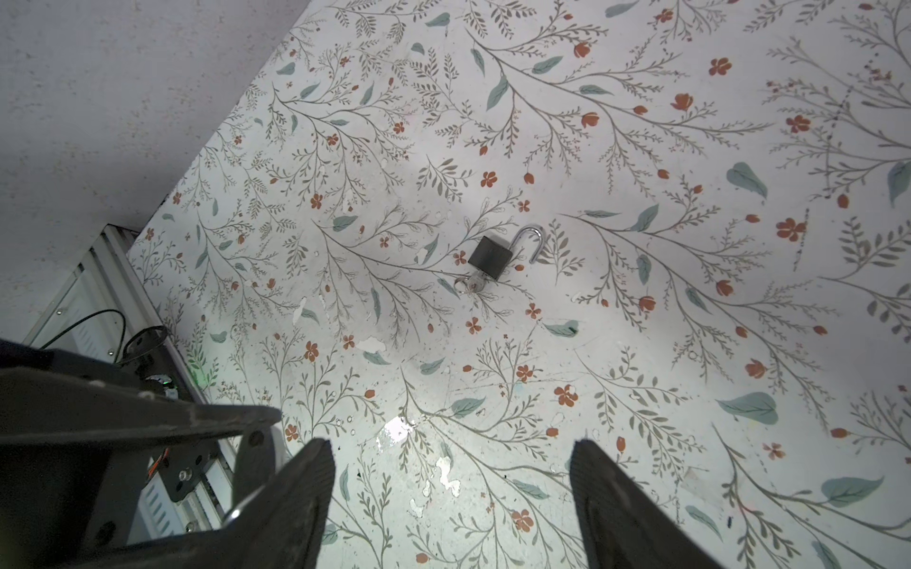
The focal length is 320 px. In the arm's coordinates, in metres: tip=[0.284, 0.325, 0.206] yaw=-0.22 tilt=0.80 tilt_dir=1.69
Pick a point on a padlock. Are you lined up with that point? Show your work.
Padlock: pixel (491, 255)
Where the gripper would land if it went straight down: (521, 402)
Error right in the image ≈ -0.017 m
Error up in the image ≈ 0.118 m
Image right, in the arm's axes = (cos(yaw), sin(yaw)) = (cos(-0.22), sin(-0.22)) = (0.976, -0.218)
Image up, in the arm's axes = (-sin(yaw), cos(yaw)) = (0.218, 0.976)
Move = error right × image right + error up × image up = -0.017 × (0.976, -0.218) + 0.118 × (0.218, 0.976) = (0.009, 0.119) m
New position = tip + move = (0.284, 0.325) + (0.009, 0.119) = (0.293, 0.444) m
Length of the move = √(0.009² + 0.119²) = 0.119 m
Lined up (within 0.02 m)? 0.119 ≥ 0.02, so no
